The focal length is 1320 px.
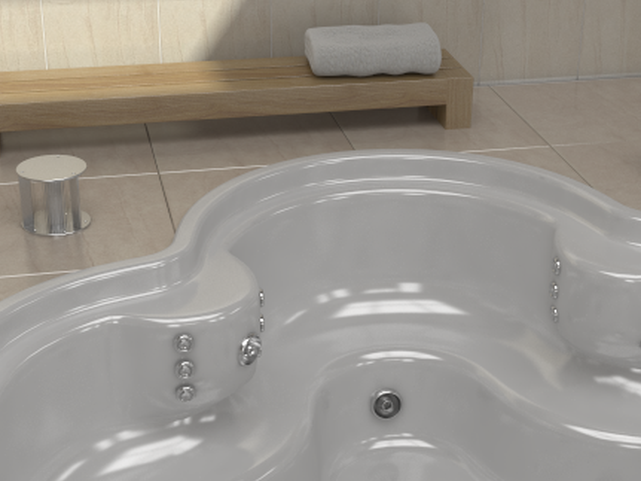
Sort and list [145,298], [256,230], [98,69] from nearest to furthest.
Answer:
1. [145,298]
2. [256,230]
3. [98,69]

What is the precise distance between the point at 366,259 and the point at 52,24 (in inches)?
40.9

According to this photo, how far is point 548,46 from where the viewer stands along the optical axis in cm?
382

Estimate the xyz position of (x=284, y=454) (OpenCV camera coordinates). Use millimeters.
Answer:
(-77, 460, 2816)

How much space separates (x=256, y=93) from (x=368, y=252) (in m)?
0.49

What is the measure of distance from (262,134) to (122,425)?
99cm

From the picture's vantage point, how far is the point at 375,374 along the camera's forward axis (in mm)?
3213

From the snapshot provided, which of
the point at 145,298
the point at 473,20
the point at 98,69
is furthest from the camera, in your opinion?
the point at 473,20

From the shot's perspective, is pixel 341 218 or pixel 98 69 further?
pixel 98 69

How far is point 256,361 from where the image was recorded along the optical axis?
111 inches

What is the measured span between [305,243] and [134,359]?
0.70 m

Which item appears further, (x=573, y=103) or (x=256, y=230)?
(x=573, y=103)

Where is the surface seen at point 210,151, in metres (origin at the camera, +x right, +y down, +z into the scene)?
(-0.28, -0.22, 3.33)

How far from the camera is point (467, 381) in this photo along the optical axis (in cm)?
316

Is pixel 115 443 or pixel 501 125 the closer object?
pixel 115 443

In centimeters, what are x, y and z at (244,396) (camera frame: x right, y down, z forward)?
(-17, 35, 295)

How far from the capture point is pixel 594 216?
9.93 ft

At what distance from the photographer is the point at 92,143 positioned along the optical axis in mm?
3364

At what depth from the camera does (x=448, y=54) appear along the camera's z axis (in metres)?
3.62

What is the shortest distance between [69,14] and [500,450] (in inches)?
62.6

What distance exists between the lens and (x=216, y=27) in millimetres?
3596

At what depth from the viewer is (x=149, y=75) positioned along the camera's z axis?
11.2ft

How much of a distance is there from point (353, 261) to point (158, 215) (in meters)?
0.57
